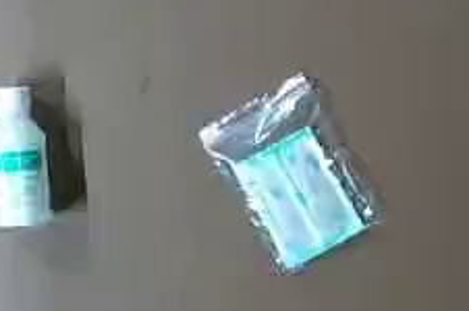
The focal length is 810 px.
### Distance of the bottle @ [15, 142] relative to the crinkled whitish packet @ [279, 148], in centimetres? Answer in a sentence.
The segment joining the crinkled whitish packet @ [279, 148] and the bottle @ [15, 142] has a length of 18.9 centimetres.

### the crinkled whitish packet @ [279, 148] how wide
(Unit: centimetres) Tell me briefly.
The crinkled whitish packet @ [279, 148] measures 8.5 centimetres across.

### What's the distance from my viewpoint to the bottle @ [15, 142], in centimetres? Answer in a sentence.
The bottle @ [15, 142] has a depth from the camera of 56.6 centimetres.

